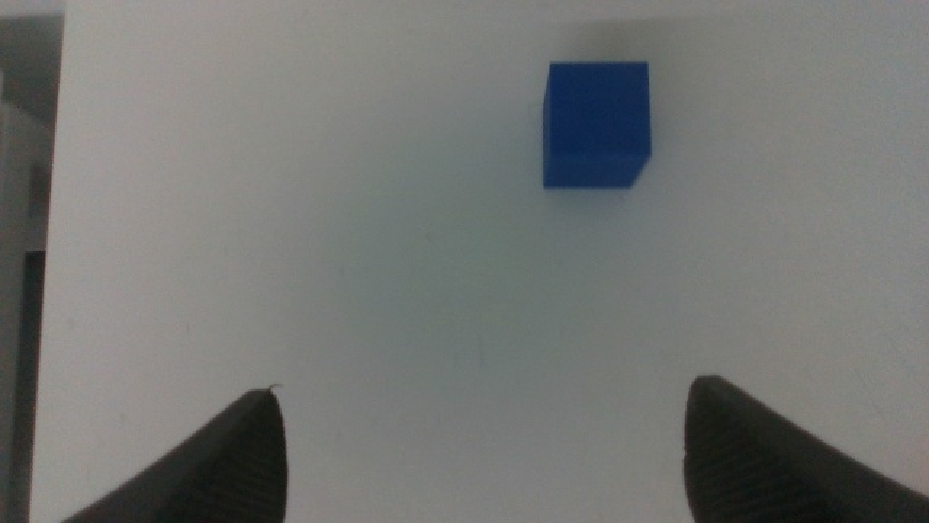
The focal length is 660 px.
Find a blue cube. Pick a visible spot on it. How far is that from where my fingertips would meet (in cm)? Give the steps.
Where the fingertips would meet: at (485, 433), depth ≈ 11.9 cm
Blue cube: at (598, 121), depth ≈ 32.3 cm
Forward = object depth - fingertip depth = 32.3 - 11.9 = 20.4 cm
Right of the fingertips ≈ 6.2 cm
Down from the fingertips ≈ -10.0 cm
Distance = √(forward² + right² + down²) = √(20.4² + 6.2² + (-10.0)²) = 23.5 cm
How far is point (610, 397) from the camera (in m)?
0.35
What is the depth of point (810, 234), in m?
0.36
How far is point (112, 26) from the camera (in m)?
0.41
